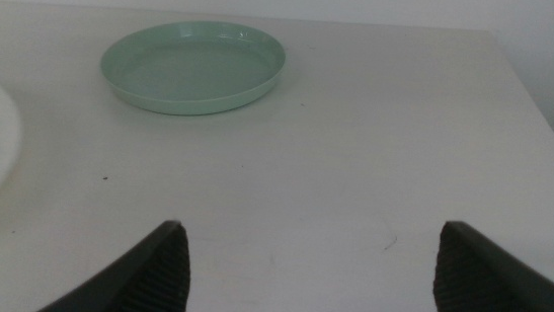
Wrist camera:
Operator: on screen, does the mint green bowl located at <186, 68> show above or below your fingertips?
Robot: Above
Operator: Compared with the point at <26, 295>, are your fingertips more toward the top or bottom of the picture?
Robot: Top
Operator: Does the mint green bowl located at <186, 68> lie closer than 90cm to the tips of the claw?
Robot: Yes
